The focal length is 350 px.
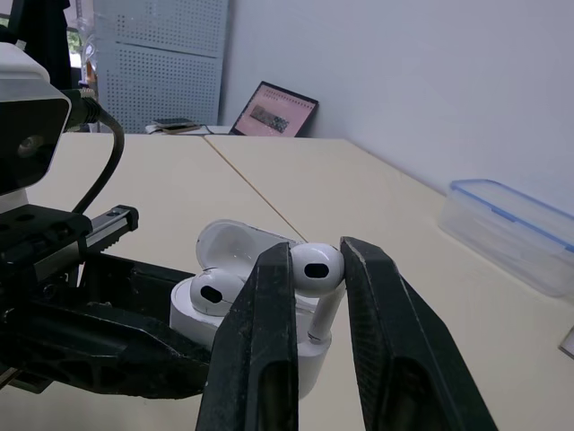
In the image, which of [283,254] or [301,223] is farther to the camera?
[301,223]

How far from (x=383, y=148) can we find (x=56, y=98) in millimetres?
761

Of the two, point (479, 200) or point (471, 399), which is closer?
point (471, 399)

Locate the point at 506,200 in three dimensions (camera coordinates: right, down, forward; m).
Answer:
(0.351, -0.027, 0.564)

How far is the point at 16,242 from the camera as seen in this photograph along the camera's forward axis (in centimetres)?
11.6

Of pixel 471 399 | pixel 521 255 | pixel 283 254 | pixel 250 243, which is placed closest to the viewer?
pixel 471 399

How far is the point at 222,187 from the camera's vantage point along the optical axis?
536 millimetres

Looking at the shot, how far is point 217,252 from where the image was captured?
11.8cm

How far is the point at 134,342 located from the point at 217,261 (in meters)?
0.034

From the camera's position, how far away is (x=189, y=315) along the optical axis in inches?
4.16

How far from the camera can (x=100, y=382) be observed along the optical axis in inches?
4.03

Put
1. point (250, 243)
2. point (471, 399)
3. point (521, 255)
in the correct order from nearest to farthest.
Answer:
point (471, 399), point (250, 243), point (521, 255)

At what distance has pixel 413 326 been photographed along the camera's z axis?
0.064 meters

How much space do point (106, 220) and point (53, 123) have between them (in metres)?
0.052

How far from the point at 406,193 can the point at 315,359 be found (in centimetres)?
60.5

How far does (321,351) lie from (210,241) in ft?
0.166

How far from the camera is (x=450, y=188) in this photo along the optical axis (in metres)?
0.536

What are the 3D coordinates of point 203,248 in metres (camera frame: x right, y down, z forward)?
(-0.029, 0.010, 0.118)

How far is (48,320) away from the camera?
0.112 m

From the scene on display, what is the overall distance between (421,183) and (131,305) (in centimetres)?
69.9

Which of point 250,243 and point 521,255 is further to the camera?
point 521,255

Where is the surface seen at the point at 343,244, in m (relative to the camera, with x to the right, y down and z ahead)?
(0.015, 0.008, 0.096)

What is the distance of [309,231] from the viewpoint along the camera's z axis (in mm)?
470
